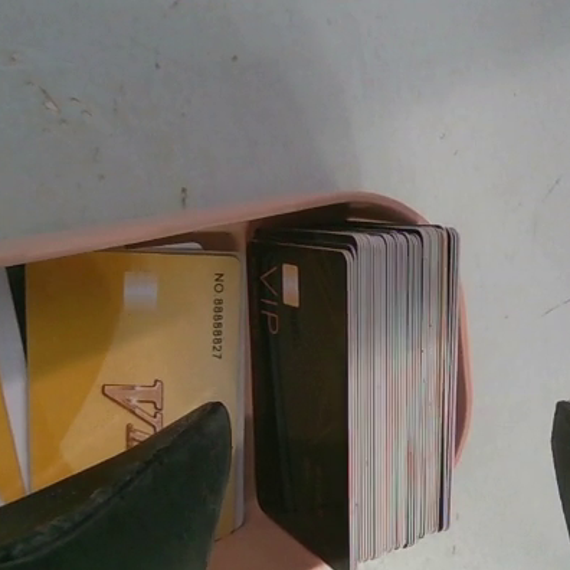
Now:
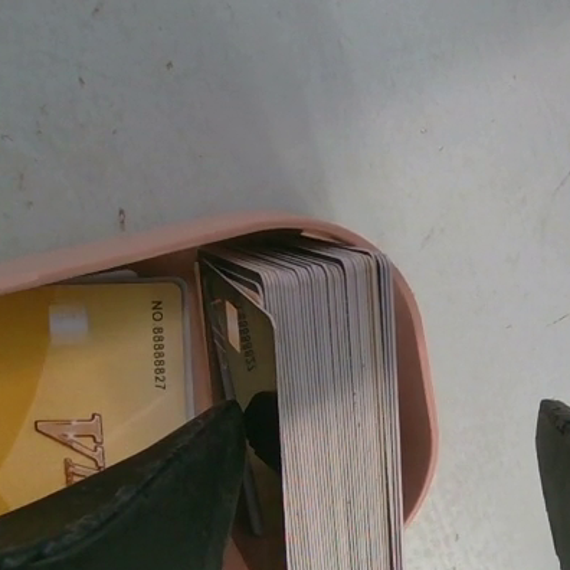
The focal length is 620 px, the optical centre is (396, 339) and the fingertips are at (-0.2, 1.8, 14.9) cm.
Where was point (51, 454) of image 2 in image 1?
[115, 418]
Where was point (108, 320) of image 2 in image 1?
[176, 289]
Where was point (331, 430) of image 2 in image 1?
[400, 383]
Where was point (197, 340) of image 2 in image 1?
[248, 315]
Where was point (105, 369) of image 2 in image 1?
[169, 337]
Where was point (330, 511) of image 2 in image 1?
[394, 461]
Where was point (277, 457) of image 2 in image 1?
[343, 411]
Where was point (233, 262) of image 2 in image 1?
[307, 231]
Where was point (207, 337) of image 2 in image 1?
[253, 314]
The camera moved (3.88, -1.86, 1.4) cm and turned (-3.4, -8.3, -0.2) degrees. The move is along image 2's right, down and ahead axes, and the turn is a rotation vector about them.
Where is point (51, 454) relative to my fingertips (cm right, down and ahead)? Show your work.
In image 1: (115, 418)
Lens distortion: small
Corrected for the turn = (115, 418) rotated by (3.4, 8.3, 0.2) degrees = (218, 377)
Parallax in x = 218 - 51 = 167 px
Pixels from centre = 218 - 396 = -178 px
Depth = (focal length * move right - pixels from centre * move ahead) / parallax = (620 * 3.88 - (-178) * 1.4) / 167 = (2405.6 - (-249.2)) / 167 = 2654.8 / 167 = 15.9 cm
Right of the camera = (x - centre x) * depth / focal length = (51 - 396) * 15.9 / 620 = -8.8 cm
Down from the camera = (y - centre y) * depth / focal length = (454 - 339) * 15.9 / 620 = 2.9 cm
Offset = (right, down, depth) - fingertips = (-8.8, 2.9, 15.9) - (-0.2, 1.8, 14.9) = (-8.6, 1.1, 1.0) cm
If I closed now, would that point be between the fingertips? no
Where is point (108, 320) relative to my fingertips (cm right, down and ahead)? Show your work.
In image 1: (176, 289)
Lens distortion: small
Corrected for the turn = (176, 289) rotated by (3.4, 8.3, 0.2) degrees = (272, 254)
Parallax in x = 272 - 108 = 164 px
Pixels from centre = 272 - 396 = -124 px
Depth = (focal length * move right - pixels from centre * move ahead) / parallax = (620 * 3.88 - (-124) * 1.4) / 164 = (2405.6 - (-173.6)) / 164 = 2579.2 / 164 = 15.7 cm
Right of the camera = (x - centre x) * depth / focal length = (108 - 396) * 15.7 / 620 = -7.3 cm
Down from the camera = (y - centre y) * depth / focal length = (320 - 339) * 15.7 / 620 = -0.5 cm
Offset = (right, down, depth) - fingertips = (-7.3, -0.5, 15.7) - (-0.2, 1.8, 14.9) = (-7.1, -2.3, 0.8) cm
If I closed now, would that point be between the fingertips? no
